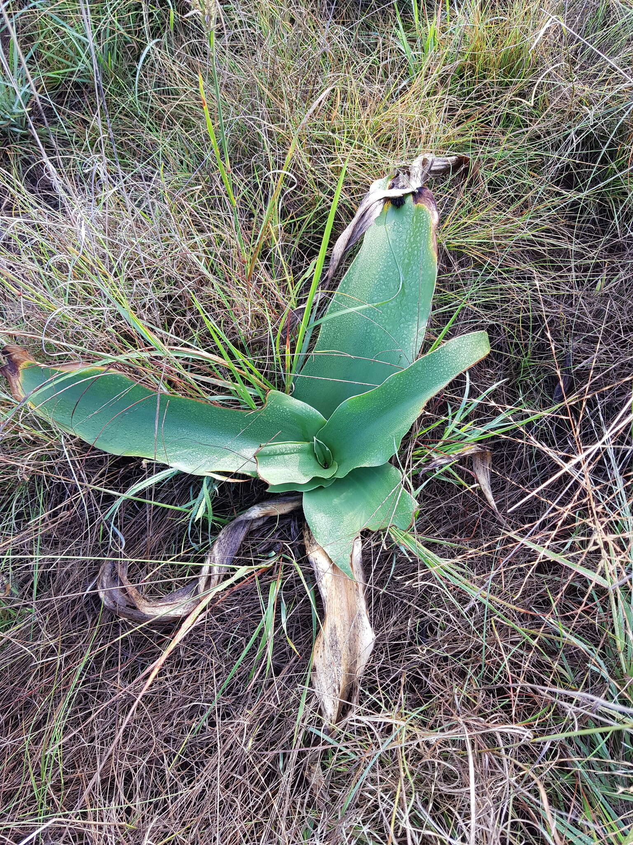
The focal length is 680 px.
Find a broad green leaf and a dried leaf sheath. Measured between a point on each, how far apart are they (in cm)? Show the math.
Broad green leaf: pixel (157, 418), depth ≈ 62.9 cm
Dried leaf sheath: pixel (340, 631), depth ≈ 62.7 cm
Gap in the image plane ≈ 26.0 cm
Depth gap = 62.9 - 62.7 = 0.2 cm
Total distance = √(gap in the image plane² + depth gap²) = √(26.0² + 0.2²) = 26.0 cm
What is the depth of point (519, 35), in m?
0.82
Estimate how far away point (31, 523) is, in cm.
72.9
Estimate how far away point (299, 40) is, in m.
0.86
